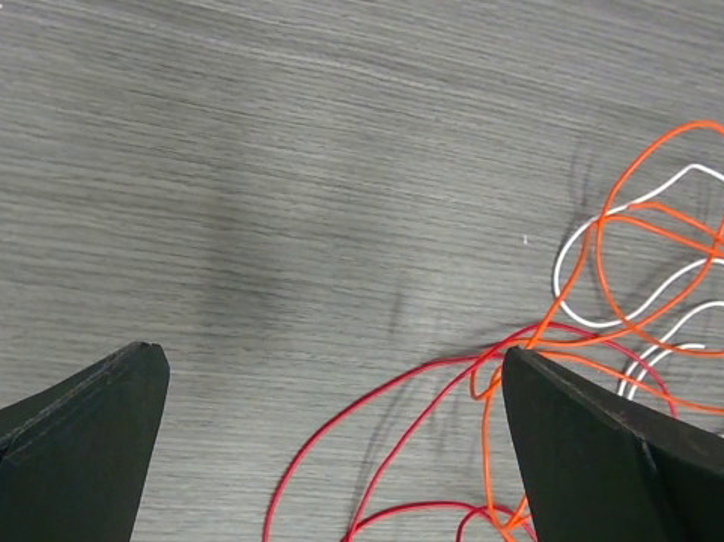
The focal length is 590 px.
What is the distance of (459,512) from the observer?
24.9cm

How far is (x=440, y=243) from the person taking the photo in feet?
0.761

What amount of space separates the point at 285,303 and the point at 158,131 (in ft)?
0.245

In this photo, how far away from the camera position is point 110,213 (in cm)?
20.1

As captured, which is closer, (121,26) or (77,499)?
(77,499)

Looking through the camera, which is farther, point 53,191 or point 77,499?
point 53,191

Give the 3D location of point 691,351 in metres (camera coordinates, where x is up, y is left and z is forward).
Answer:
(-0.035, -0.145, 0.260)

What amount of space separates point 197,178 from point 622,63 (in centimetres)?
17.4

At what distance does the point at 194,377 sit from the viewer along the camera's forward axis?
0.214 meters

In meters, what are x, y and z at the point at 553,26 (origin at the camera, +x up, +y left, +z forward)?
(0.095, -0.074, 0.233)

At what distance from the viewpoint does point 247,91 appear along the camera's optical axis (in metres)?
0.207

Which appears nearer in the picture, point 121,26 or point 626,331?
point 121,26

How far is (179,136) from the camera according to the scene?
0.668ft

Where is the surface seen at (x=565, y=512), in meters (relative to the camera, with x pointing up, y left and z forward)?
(-0.045, -0.038, 0.109)

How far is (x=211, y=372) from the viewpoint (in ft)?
0.708

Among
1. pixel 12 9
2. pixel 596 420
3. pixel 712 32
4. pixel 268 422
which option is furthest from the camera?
pixel 712 32

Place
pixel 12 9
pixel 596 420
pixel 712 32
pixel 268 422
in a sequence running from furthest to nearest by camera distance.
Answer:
pixel 712 32, pixel 268 422, pixel 12 9, pixel 596 420

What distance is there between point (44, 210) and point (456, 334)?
158 mm

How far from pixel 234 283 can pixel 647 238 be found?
6.88 inches

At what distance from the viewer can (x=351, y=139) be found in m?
0.218

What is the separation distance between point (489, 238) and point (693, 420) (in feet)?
0.445

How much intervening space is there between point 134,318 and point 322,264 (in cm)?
7.0

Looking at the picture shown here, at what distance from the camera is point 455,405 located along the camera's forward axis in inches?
9.54
